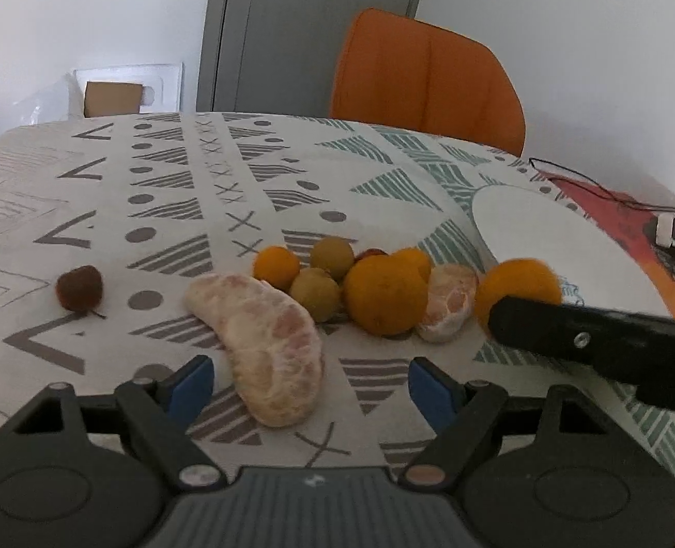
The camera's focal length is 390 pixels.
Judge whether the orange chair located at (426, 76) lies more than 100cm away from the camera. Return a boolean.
false
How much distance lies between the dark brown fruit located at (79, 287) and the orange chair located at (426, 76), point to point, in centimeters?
74.8cm
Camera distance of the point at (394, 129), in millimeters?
459mm
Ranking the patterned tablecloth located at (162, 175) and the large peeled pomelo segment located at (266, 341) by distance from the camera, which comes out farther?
the patterned tablecloth
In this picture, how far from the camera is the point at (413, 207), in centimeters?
30.3cm
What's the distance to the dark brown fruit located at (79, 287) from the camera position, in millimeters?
150mm
